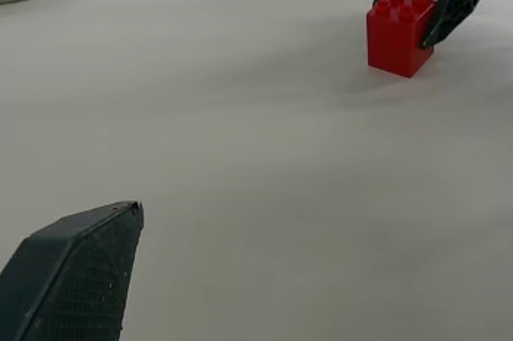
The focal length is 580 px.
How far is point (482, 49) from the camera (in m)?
0.390
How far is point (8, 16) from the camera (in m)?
0.467
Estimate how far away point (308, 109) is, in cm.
32.6
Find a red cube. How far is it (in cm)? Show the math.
Location: (399, 19)
Opposite edges: (368, 31), (422, 33)
Apparent span = sqrt((422 - 368)**2 + (33 - 31)**2) = 54 px
Real span ~ 3.3 cm
Depth = focal length * real span / apparent span = 580 * 3.3 / 54 = 35.4 cm
